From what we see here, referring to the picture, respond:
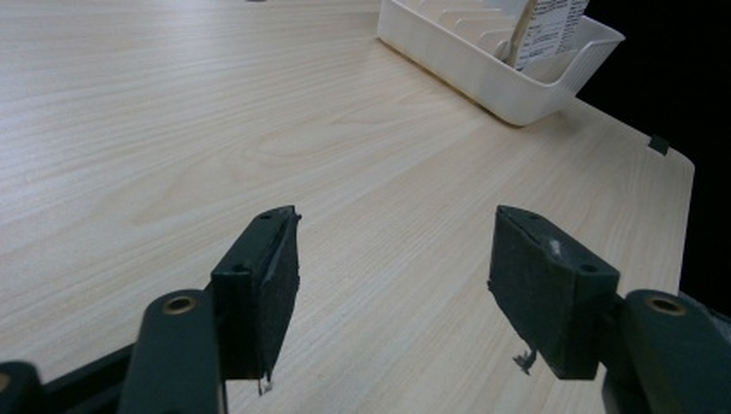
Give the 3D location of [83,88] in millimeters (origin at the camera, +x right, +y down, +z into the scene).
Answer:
(-187, -79, 246)

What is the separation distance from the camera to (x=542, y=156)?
35.0 centimetres

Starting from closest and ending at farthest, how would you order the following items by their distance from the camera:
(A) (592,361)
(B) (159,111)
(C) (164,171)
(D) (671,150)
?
(A) (592,361) < (C) (164,171) < (B) (159,111) < (D) (671,150)

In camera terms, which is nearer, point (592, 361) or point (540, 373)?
point (592, 361)

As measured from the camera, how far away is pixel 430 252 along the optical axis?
0.224 m

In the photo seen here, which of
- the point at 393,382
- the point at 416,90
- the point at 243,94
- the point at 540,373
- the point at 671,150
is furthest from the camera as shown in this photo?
the point at 671,150

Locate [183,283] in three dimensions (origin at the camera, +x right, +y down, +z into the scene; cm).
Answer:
(-8.3, 3.5, 16.9)

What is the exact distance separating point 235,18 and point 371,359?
1.238 ft

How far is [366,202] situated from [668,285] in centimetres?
21.9

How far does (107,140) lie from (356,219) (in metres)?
0.154

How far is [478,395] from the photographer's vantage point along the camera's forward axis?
168 mm

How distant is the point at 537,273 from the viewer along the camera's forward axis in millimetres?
80

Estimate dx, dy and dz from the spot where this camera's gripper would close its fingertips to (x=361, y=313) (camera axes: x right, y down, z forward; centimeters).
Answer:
(-1.2, 4.4, 6.9)

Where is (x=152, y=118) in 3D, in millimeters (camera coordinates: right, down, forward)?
(-139, -58, 243)

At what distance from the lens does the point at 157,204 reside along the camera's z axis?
0.196 meters

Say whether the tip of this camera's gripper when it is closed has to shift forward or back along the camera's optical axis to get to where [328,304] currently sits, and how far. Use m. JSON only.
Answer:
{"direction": "forward", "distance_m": 0.068}

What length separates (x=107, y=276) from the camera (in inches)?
6.36

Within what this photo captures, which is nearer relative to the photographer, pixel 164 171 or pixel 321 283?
pixel 321 283

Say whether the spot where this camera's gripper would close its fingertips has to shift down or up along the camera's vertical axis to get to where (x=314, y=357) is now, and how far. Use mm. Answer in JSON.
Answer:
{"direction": "down", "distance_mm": 57}

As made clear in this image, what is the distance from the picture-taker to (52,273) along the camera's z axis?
0.514 feet

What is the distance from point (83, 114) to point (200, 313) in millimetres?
233

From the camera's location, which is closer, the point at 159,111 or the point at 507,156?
the point at 159,111

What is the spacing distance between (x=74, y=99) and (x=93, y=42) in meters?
0.083

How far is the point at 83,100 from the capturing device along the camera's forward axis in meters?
0.237

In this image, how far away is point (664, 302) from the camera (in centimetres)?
6.3

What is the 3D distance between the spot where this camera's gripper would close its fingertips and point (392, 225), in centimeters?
11.9

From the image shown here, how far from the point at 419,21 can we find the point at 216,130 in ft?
0.819
